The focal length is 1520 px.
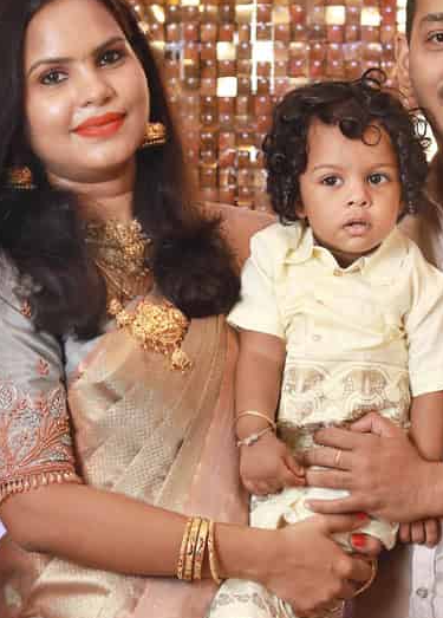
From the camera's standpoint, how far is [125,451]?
173 centimetres

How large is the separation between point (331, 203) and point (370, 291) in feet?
0.36

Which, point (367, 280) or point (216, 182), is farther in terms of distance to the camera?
point (216, 182)

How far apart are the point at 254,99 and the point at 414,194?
1956mm

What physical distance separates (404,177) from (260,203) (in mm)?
1918

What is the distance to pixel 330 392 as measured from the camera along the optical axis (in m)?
1.70

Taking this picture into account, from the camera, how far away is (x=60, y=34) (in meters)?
1.74

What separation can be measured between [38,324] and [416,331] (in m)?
0.43

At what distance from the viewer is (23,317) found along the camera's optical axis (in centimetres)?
172

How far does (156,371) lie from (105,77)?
0.34m

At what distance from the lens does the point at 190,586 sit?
1.69m

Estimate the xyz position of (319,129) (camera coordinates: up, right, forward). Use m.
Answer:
(0.20, 0.11, 1.73)

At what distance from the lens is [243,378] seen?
1.74 metres

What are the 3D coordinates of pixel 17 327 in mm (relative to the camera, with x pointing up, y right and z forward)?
(-22, -228, 1715)

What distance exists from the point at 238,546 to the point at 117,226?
0.42m

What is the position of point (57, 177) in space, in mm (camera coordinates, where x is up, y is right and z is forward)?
(152, -190, 1799)

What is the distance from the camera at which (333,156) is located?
5.60 feet

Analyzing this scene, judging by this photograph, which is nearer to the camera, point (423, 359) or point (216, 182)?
point (423, 359)

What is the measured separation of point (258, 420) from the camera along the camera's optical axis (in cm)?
171

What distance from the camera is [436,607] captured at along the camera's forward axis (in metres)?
1.75
